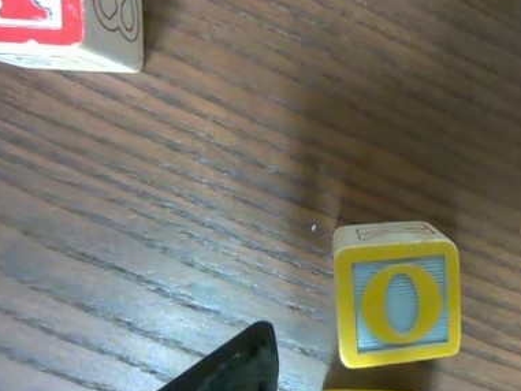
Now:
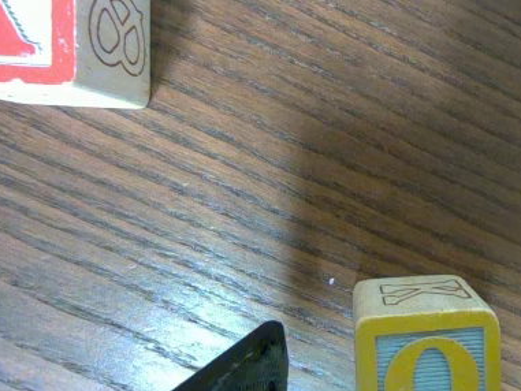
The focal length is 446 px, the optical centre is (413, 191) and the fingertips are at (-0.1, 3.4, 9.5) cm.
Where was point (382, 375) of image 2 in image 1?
[358, 297]
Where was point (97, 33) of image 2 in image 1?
[99, 0]
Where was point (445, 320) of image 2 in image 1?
[411, 249]
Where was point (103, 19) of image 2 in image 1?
out of view
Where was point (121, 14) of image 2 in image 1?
out of view
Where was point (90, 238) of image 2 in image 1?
[94, 191]
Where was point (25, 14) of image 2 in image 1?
out of view
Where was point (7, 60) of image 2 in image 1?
[22, 23]
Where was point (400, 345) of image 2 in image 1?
[373, 271]
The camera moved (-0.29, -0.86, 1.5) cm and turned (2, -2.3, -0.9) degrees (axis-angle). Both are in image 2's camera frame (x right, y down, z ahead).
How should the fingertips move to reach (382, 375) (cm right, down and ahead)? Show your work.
Match in image 1: (358, 297)
Lens distortion: small
With the camera's turn undone = (358, 297) rotated by (-2, 2.3, 0.9) degrees = (374, 312)
Disparity in y = 312 - 375 = -63 px
Pixels from centre = 312 - 191 = 121 px
Depth = (focal length · move down - pixels from centre · move ahead) / disparity = (446 · (-0.86) - 121 · 1.5) / (-63) = (-383.56 - 181.5) / (-63) = -565.06 / (-63) = 9.0 cm
Right of the camera = (x - centre x) · depth / focal length = (382 - 413) · 9.0 / 446 = -0.6 cm
Down from the camera = (y - centre y) · depth / focal length = (375 - 191) · 9.0 / 446 = 3.7 cm
Offset = (right, down, depth) - fingertips = (-0.6, 3.7, 9.0) - (-0.1, 3.4, 9.5) = (-0.5, 0.3, -0.5) cm
Would closing now pinch that exact spot? yes
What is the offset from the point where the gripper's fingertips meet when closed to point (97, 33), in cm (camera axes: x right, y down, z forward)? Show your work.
Match in image 1: (99, 0)
Lens distortion: small
With the camera's turn undone = (99, 0) rotated by (-2, 2.3, 0.9) degrees = (132, 18)
Disparity in x = 132 - 97 = 35 px
Pixels from centre = 132 - 413 = -281 px
Depth = (focal length · move right - pixels from centre · move ahead) / disparity = (446 · (-0.29) - (-281) · 1.5) / 35 = (-129.34 - (-421.5)) / 35 = 292.16 / 35 = 8.3 cm
Right of the camera = (x - centre x) · depth / focal length = (97 - 413) · 8.3 / 446 = -5.9 cm
Down from the camera = (y - centre y) · depth / focal length = (33 - 191) · 8.3 / 446 = -2.9 cm
Offset = (right, down, depth) - fingertips = (-5.9, -2.9, 8.3) - (-0.1, 3.4, 9.5) = (-5.8, -6.3, -1.2) cm
Would closing now pinch that exact spot? no
